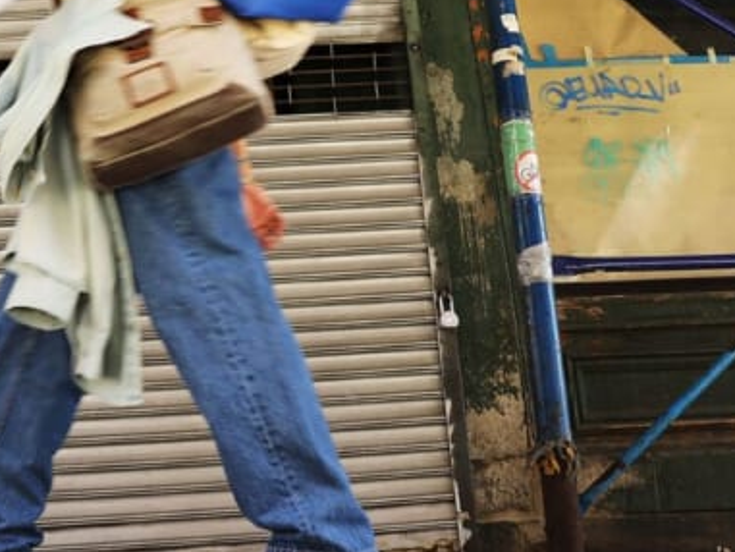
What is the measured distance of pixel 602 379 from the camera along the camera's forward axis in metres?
4.03

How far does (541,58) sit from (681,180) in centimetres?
73

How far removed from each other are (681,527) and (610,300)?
83 centimetres

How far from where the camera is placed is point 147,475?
11.6ft

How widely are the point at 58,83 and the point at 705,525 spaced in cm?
290

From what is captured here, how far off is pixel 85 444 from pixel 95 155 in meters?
1.93

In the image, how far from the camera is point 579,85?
175 inches

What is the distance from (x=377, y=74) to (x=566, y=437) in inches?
67.8

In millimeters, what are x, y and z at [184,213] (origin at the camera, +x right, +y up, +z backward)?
(-319, 109, -1865)

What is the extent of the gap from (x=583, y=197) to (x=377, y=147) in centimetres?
86

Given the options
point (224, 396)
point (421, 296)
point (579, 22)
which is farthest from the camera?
point (579, 22)

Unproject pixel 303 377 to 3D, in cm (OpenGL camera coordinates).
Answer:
(-11, -18, -189)

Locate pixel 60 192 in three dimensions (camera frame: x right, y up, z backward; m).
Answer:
(-0.56, 0.15, -1.95)

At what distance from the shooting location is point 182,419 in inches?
141

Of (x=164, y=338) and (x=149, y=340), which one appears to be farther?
(x=149, y=340)

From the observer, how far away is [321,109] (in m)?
4.06

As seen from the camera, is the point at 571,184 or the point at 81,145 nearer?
the point at 81,145

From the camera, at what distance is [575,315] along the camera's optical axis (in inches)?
159

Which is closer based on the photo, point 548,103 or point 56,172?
point 56,172

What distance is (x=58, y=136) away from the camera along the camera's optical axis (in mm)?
1958

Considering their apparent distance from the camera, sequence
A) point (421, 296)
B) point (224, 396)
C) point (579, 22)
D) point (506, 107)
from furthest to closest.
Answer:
point (579, 22) > point (421, 296) > point (506, 107) > point (224, 396)

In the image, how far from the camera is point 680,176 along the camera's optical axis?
4.39 metres

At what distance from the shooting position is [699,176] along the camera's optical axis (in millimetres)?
4400
